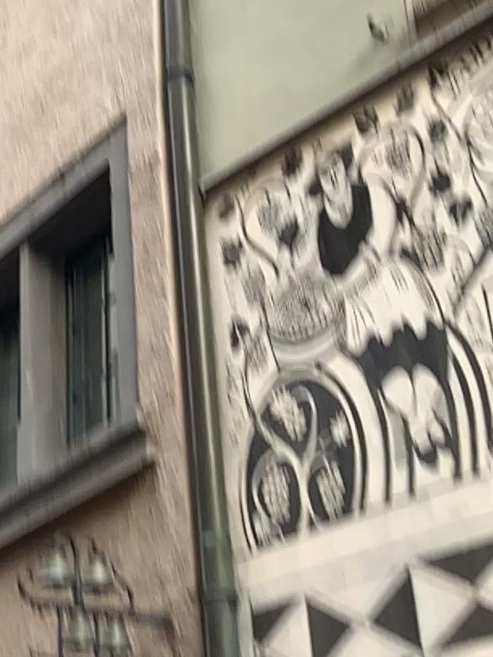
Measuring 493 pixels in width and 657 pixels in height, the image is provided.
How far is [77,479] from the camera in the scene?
454 cm

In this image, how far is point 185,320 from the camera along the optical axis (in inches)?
192

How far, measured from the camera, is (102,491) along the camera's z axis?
457 centimetres

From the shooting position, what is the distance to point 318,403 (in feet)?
14.3

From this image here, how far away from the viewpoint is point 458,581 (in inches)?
151

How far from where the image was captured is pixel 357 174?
4504 millimetres

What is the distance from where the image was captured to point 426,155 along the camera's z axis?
14.2 ft

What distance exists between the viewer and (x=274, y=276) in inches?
183

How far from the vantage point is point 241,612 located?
4353mm
